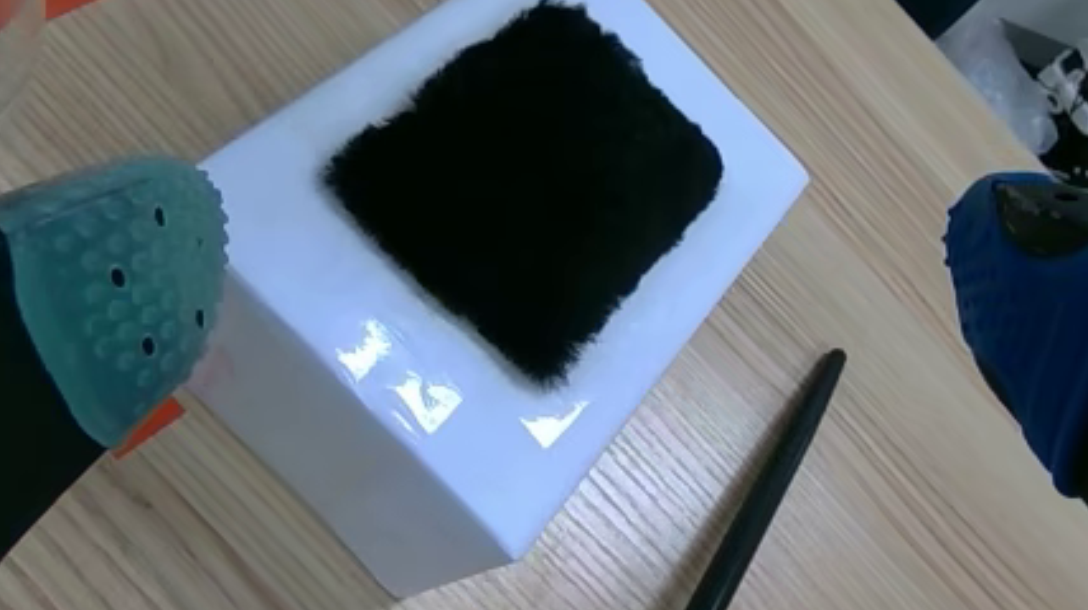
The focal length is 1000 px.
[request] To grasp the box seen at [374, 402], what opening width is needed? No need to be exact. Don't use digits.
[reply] Four inches.
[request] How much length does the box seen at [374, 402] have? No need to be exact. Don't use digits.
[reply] Seven inches.
